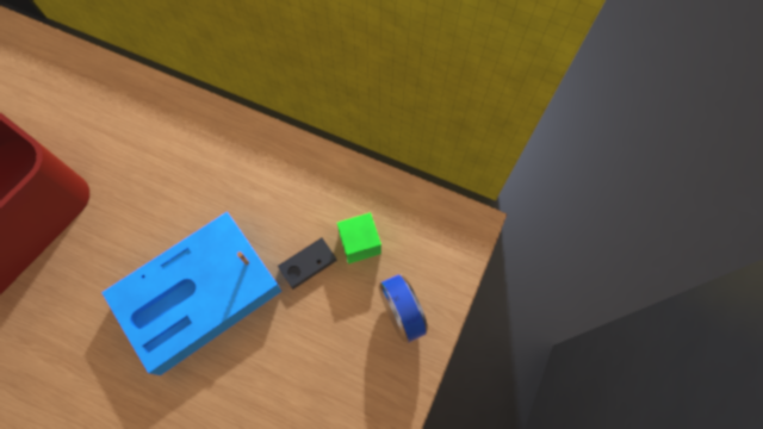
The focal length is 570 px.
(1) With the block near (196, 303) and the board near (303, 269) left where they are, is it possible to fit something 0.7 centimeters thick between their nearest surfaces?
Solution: Yes.
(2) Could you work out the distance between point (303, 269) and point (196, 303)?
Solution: 14.5 centimeters.
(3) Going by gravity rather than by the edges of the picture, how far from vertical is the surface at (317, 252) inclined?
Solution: 90°.
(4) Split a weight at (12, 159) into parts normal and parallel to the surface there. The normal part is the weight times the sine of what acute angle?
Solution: 90°.
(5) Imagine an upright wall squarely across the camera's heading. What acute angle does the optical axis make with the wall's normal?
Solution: 70°.
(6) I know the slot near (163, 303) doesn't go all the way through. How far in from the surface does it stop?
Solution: 1.8 centimeters.
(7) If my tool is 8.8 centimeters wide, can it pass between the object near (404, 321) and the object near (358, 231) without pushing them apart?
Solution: No.
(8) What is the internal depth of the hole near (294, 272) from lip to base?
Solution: 0.6 centimeters.
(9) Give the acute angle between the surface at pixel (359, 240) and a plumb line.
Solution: 90°.
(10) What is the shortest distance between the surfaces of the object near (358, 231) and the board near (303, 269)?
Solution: 1.4 centimeters.
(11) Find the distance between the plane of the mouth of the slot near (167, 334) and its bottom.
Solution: 1.0 centimeters.
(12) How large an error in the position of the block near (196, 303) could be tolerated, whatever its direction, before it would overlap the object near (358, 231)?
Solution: 9.9 centimeters.
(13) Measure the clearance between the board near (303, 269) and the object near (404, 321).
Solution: 7.6 centimeters.
